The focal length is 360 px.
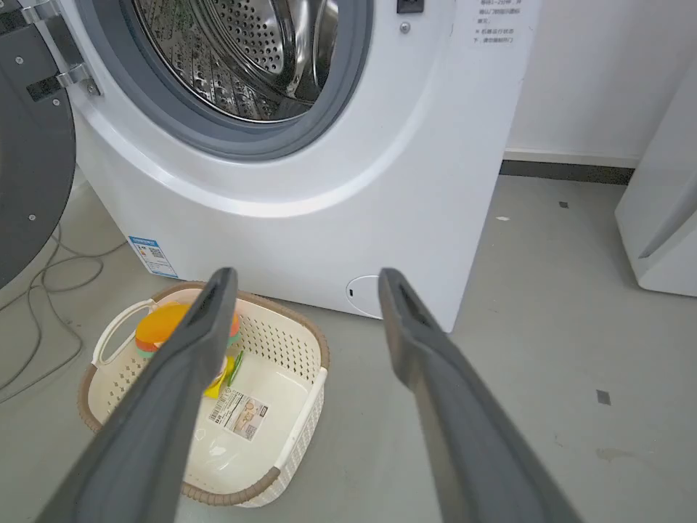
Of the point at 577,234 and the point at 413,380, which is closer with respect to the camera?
the point at 413,380

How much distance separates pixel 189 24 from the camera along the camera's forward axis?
53.7 centimetres

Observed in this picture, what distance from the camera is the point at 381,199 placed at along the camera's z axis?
43.2cm

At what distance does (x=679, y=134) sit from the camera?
1.903 ft

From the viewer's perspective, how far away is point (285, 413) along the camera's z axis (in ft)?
1.735

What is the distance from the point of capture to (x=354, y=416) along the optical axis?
534mm

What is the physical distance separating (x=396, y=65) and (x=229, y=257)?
39.6 cm

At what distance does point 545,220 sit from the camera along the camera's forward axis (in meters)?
0.811

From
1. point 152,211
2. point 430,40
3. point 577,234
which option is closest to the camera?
point 430,40

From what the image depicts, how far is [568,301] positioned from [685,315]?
6.83 inches

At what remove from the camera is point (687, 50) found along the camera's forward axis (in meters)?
0.666

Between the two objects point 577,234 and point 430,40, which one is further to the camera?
point 577,234

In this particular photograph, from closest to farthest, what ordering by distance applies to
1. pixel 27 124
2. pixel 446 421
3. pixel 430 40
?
pixel 446 421 < pixel 430 40 < pixel 27 124

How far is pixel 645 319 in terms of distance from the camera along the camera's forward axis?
0.633 metres

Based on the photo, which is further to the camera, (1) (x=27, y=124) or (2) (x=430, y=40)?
(1) (x=27, y=124)

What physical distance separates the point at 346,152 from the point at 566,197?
0.653m

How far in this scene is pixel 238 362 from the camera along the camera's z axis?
556 millimetres

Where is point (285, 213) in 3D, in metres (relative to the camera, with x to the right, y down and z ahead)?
(-0.088, -0.067, 0.489)

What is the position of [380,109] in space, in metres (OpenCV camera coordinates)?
(0.032, -0.157, 0.372)

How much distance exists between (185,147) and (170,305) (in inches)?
9.17

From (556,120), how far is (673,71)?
195 mm

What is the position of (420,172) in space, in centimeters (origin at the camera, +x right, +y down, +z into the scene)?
(7.5, -9.6, 39.5)

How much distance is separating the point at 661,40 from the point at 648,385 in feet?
1.928
